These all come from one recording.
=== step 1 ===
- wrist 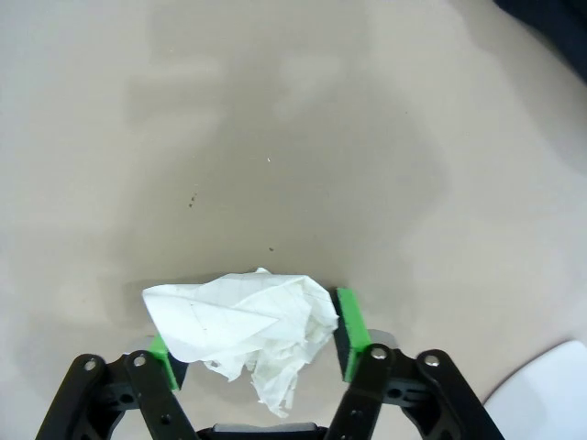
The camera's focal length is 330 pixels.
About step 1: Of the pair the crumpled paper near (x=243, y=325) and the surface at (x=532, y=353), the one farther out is the surface at (x=532, y=353).
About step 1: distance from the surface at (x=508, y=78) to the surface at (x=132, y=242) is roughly 0.17m
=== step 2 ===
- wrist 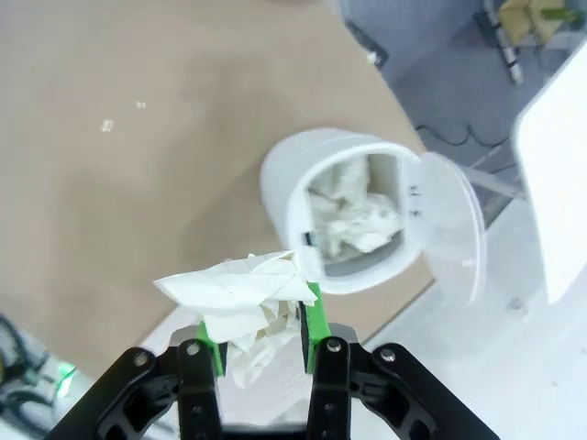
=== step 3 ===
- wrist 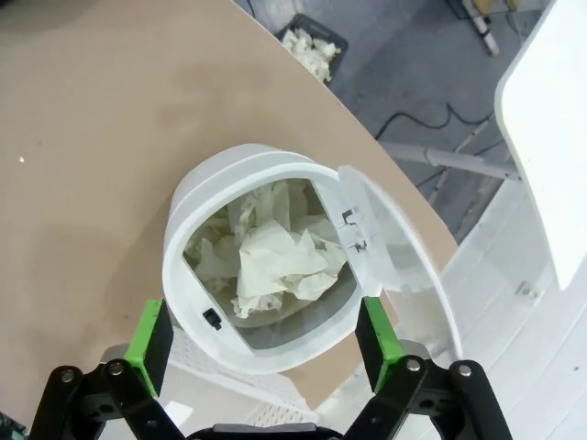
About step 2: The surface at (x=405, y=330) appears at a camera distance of 1.59m.
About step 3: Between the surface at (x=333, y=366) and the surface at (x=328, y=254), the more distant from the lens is the surface at (x=333, y=366).
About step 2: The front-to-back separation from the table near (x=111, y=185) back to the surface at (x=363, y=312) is 0.16m.
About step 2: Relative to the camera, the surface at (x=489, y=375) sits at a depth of 1.14m.
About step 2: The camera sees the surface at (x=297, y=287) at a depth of 0.13m.
